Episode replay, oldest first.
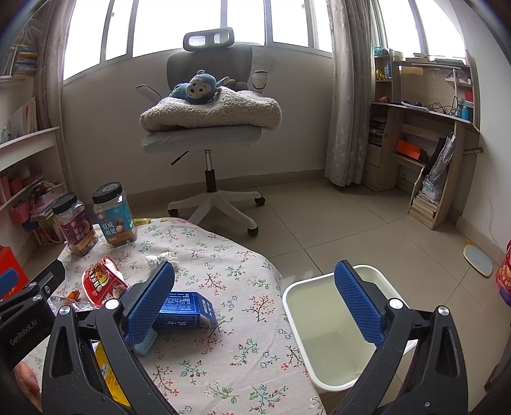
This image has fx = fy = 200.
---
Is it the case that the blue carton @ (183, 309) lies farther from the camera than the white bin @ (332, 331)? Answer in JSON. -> {"answer": false}
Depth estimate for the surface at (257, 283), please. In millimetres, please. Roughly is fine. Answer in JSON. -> {"answer_mm": 354}
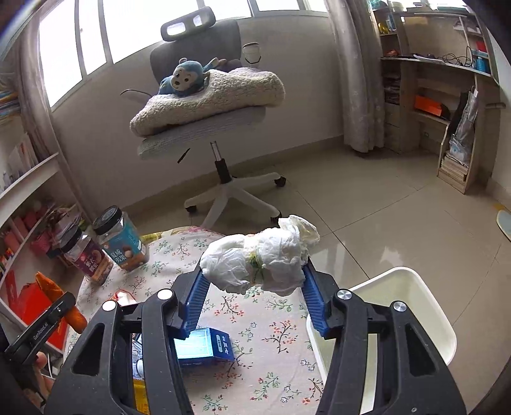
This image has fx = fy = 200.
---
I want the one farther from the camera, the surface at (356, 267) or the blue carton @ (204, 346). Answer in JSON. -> {"answer": "surface at (356, 267)"}
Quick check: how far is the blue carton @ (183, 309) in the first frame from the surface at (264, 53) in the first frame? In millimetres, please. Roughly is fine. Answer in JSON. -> {"answer_mm": 1478}
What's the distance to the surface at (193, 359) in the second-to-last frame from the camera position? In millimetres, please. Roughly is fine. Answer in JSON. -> {"answer_mm": 215}
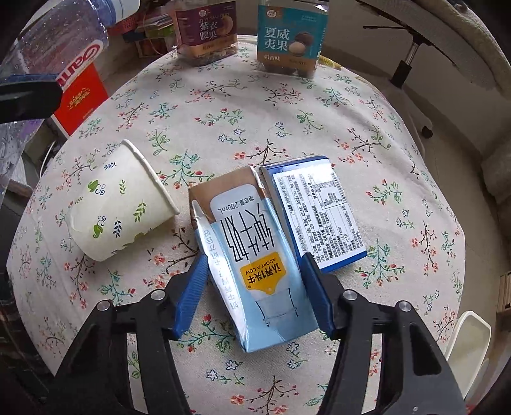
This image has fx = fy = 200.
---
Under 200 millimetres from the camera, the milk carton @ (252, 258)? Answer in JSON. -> {"answer": true}
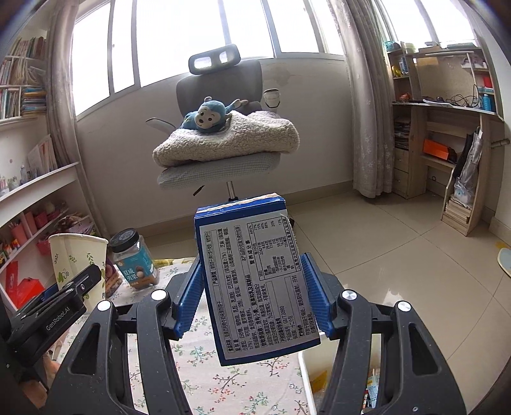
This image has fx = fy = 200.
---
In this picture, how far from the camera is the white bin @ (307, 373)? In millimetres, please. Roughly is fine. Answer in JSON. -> {"answer_mm": 224}
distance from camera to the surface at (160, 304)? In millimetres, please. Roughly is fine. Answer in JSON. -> {"answer_mm": 68}
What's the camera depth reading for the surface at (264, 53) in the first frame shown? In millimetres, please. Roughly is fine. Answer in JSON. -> {"answer_mm": 1059}
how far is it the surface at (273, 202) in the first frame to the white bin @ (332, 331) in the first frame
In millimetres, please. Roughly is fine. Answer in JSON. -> {"answer_mm": 880}
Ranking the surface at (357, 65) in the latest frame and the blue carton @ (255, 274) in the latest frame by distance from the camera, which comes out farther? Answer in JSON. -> {"answer": "surface at (357, 65) in the latest frame"}
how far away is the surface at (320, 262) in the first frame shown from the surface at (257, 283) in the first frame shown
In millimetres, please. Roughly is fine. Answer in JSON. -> {"answer_mm": 488}
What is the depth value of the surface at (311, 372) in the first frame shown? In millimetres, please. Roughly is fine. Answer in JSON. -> {"answer_mm": 192}
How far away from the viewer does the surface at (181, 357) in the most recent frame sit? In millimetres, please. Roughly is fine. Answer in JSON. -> {"answer_mm": 275}
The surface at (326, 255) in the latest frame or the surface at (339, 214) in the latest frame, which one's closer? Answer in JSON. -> {"answer": "surface at (326, 255) in the latest frame"}
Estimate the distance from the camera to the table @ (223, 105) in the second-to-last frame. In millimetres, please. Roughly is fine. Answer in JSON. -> {"answer_mm": 212}
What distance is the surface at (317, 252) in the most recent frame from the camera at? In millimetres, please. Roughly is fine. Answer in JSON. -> {"answer_mm": 900}
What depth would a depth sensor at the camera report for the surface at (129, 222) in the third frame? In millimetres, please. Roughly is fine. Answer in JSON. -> {"answer_mm": 114}
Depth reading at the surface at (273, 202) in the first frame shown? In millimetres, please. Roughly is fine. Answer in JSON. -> {"answer_mm": 1233}
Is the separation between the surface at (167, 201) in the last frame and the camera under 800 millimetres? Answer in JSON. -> {"answer": false}
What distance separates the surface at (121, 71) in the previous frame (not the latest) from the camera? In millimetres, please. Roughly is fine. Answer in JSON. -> {"answer_mm": 774}
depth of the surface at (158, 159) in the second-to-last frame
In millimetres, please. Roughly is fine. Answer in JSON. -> {"answer_mm": 177}
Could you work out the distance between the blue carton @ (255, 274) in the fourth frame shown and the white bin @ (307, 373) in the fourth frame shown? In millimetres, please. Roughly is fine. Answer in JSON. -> {"answer_mm": 271}
